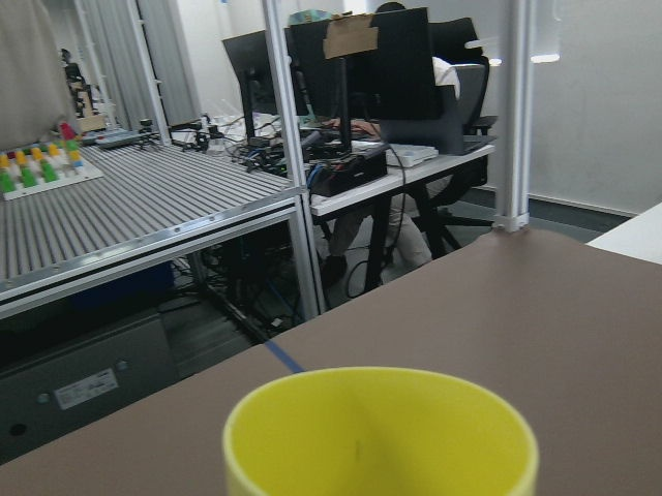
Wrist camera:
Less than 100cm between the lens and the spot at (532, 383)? Yes
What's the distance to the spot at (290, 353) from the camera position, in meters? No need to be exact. The spot at (290, 353) sits about 0.49m away.
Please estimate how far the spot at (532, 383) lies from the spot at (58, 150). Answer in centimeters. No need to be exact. It's about 222cm.
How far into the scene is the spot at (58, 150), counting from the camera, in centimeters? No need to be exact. Estimated at 208cm.
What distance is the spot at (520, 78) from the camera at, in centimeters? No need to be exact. The camera is 59cm from the spot at (520, 78).
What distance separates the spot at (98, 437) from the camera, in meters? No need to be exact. Depth: 0.42m.
